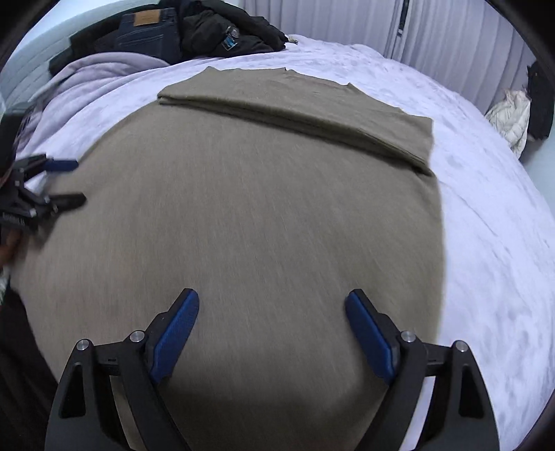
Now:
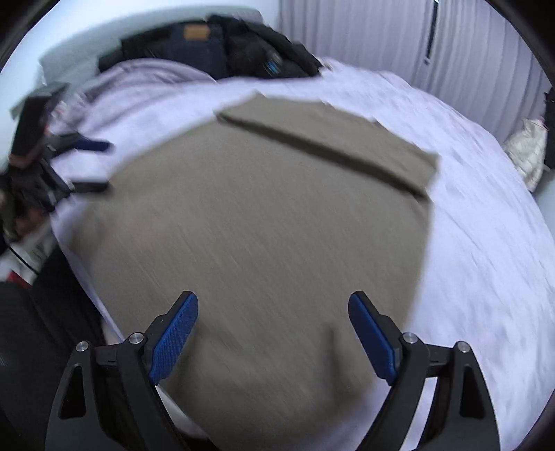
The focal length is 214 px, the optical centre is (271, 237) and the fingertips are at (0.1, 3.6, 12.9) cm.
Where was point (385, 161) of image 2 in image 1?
[370, 128]
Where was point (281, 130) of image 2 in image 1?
[235, 103]
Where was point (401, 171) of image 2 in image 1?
[391, 138]
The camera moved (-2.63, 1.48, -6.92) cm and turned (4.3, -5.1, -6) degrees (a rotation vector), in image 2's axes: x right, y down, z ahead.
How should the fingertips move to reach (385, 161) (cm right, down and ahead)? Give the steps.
In image 1: (370, 128)
Lens distortion: too large to triangulate
Estimated depth ≈ 25.9 cm
Right of the camera ≈ 16.2 cm
Down from the camera ≈ -10.8 cm
From the fingertips = (right, down, depth) - fingertips = (16.2, -10.8, 25.9) - (0.1, 3.6, 12.9) = (16.1, -14.4, 13.0) cm
If I closed now, would that point be between the fingertips? no
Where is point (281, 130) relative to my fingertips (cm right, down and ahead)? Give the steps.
In image 1: (235, 103)
Lens distortion: too large to triangulate
Estimated depth ≈ 29.3 cm
Right of the camera ≈ 1.5 cm
Down from the camera ≈ -16.0 cm
From the fingertips = (right, down, depth) - fingertips = (1.5, -16.0, 29.3) - (0.1, 3.6, 12.9) = (1.4, -19.6, 16.4) cm
If I closed now, would that point be between the fingertips? no
